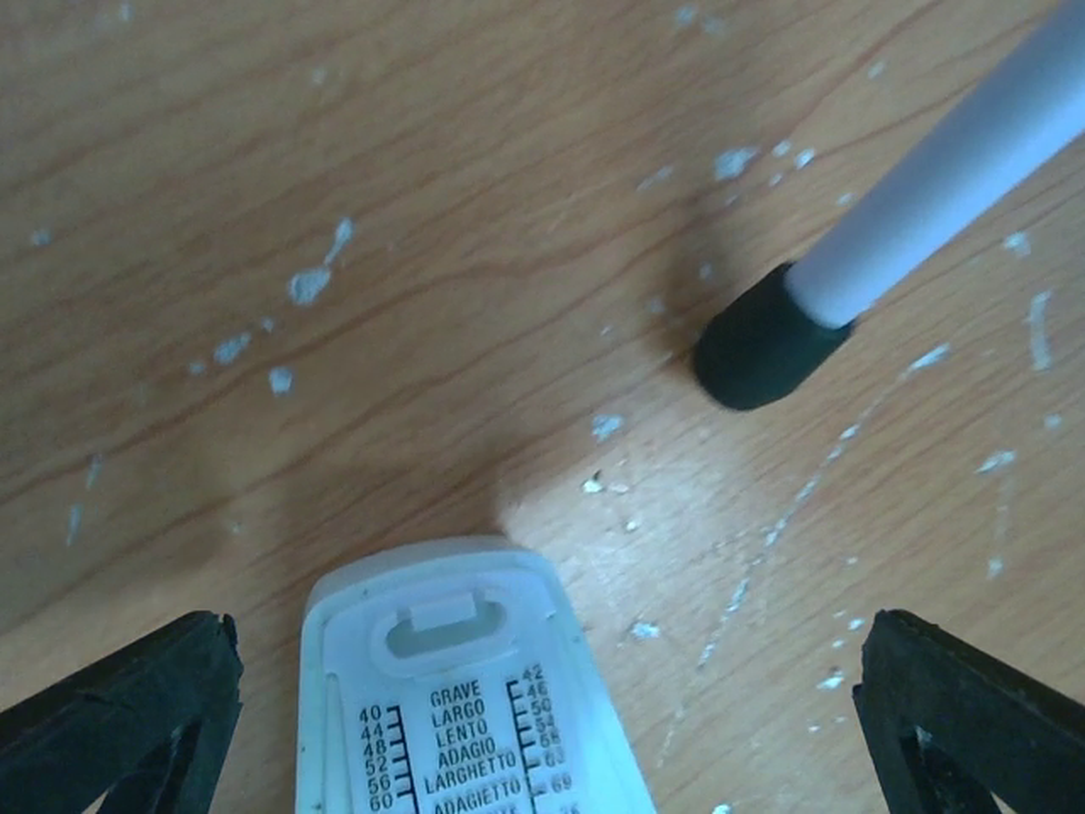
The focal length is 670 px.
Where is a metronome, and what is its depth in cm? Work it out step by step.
Position in the image: (468, 694)
Edges: (299, 674), (600, 674)
Span in pixels = 600 - 299 = 301 px
True span ≈ 4.5 cm
Distance = focal length * true span / span in pixels = 670 * 4.5 / 301 = 10.0 cm
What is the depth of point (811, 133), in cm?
13.2
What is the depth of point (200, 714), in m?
0.085
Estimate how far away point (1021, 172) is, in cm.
8.5
